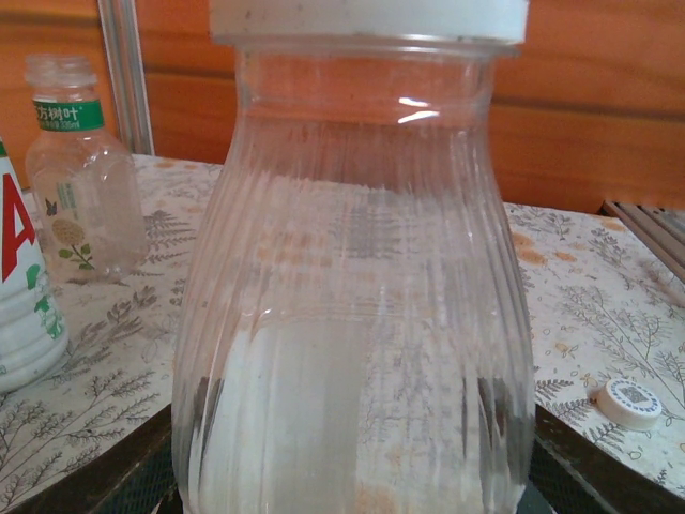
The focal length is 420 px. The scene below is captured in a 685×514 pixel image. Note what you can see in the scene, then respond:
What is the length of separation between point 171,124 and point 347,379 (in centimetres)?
71.1

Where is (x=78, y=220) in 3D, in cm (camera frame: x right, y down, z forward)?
(-19.0, -2.6, 29.8)

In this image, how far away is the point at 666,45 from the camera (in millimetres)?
499

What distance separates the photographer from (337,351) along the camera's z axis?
0.219 feet

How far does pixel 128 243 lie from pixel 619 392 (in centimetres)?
36.1

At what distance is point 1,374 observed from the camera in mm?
216

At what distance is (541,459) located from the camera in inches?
2.59

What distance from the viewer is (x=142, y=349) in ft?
0.865

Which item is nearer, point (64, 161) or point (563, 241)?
point (64, 161)

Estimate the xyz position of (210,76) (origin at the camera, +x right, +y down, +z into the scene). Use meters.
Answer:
(-0.201, -0.272, 0.629)

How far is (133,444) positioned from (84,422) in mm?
189

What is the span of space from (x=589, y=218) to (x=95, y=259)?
0.552 m

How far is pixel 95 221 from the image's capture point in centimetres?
30.5

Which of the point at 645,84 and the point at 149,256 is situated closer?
the point at 149,256

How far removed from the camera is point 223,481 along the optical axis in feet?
0.204

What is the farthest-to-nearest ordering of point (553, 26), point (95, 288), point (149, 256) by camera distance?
point (553, 26) → point (149, 256) → point (95, 288)

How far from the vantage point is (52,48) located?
53.9cm

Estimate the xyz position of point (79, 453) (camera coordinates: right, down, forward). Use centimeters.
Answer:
(-12.6, 9.4, 19.8)

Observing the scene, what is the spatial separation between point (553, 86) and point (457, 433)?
592mm

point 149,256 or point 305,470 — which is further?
point 149,256

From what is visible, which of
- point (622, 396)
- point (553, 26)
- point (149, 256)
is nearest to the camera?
point (622, 396)

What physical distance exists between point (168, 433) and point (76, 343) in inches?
9.63

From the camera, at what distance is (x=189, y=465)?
6.4 centimetres
